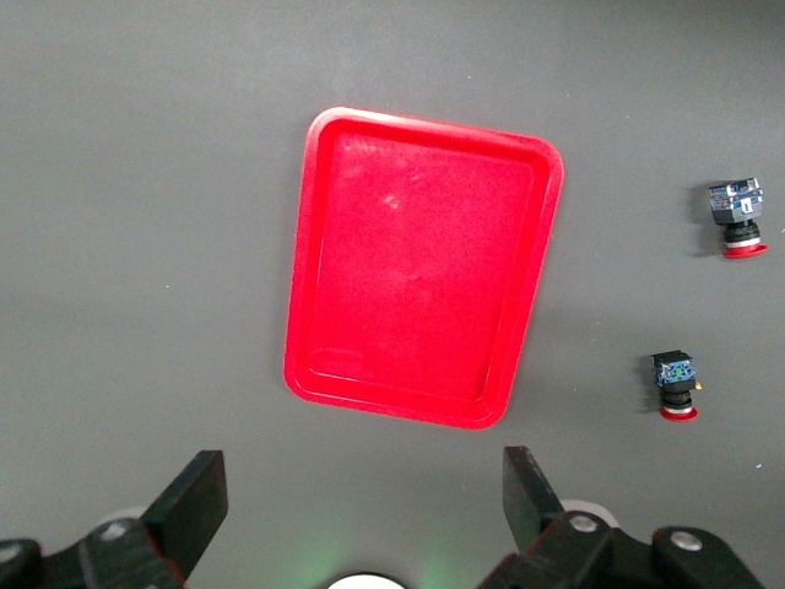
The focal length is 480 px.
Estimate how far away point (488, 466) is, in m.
0.608
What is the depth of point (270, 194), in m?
0.530
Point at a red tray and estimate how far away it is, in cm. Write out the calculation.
Pixel: (423, 226)
Opposite edges: (391, 414), (440, 123)
Apparent size = √((440 - 391)² + (414 - 123)²) = 295 px
Actual size ≈ 33.0 cm
Distance = focal length · actual size / apparent size = 480 · 33.0 / 295 = 53.7 cm
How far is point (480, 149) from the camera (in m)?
0.496
